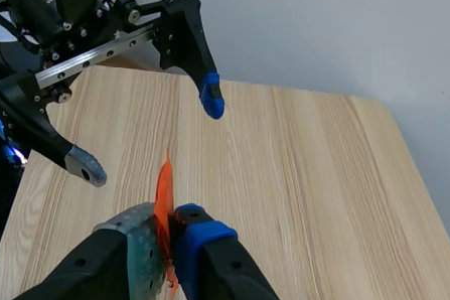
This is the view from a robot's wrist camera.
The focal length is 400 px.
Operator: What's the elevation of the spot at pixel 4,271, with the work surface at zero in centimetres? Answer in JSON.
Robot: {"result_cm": 0.0}
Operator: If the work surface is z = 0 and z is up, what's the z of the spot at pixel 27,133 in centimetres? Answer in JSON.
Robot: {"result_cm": 22.9}
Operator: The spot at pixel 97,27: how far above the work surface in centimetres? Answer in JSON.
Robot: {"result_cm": 25.8}
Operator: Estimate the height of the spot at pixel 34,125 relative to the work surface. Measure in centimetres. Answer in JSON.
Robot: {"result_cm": 23.4}
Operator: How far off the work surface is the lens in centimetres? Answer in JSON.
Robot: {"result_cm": 41.5}
